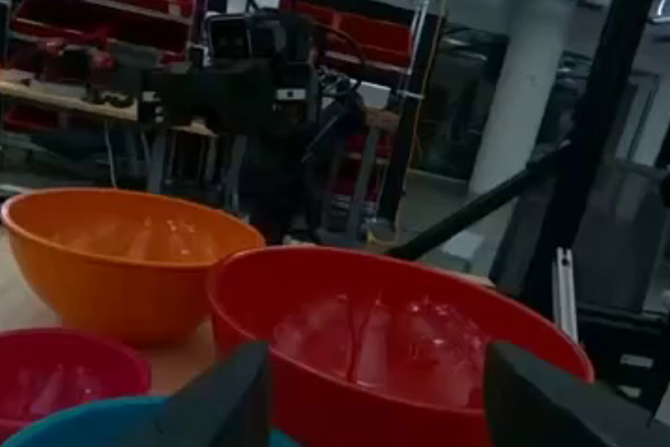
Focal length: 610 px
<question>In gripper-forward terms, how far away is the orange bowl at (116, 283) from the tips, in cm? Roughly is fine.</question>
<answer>32 cm</answer>
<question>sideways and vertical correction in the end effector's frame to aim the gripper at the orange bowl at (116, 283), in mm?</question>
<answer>left by 175 mm and down by 110 mm</answer>
